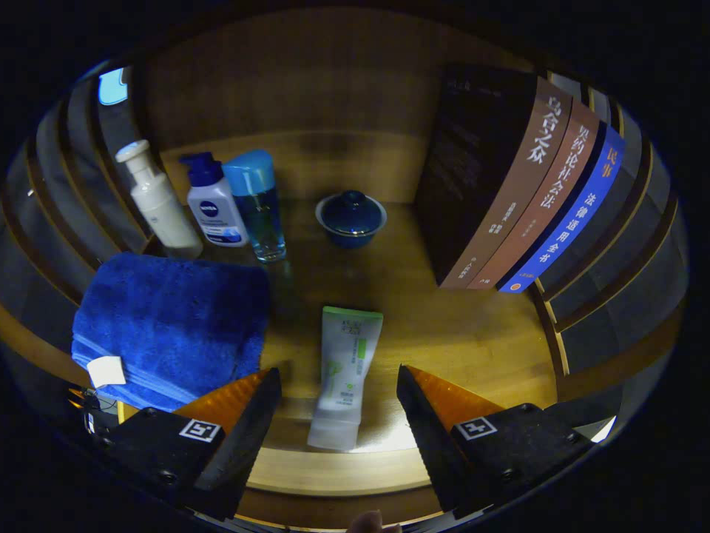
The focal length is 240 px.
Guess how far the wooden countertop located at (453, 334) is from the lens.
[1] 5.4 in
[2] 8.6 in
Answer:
[2]
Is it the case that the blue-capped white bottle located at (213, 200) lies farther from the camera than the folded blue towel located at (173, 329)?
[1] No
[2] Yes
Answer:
[2]
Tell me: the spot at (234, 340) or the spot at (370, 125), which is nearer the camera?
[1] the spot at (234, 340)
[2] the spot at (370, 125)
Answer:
[1]
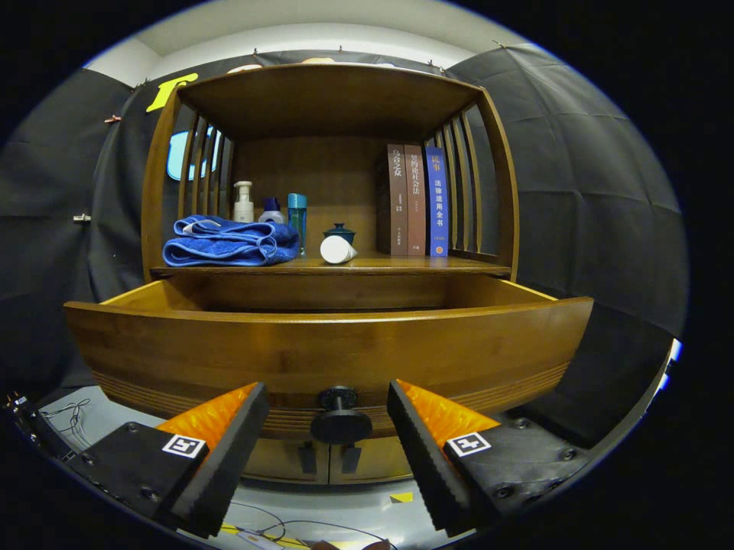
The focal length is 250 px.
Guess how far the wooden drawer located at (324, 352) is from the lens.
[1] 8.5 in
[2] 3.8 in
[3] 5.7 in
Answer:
[3]
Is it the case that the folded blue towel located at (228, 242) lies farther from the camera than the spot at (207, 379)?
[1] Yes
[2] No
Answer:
[1]
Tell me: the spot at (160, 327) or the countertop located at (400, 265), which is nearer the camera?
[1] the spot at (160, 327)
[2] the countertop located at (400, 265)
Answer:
[1]
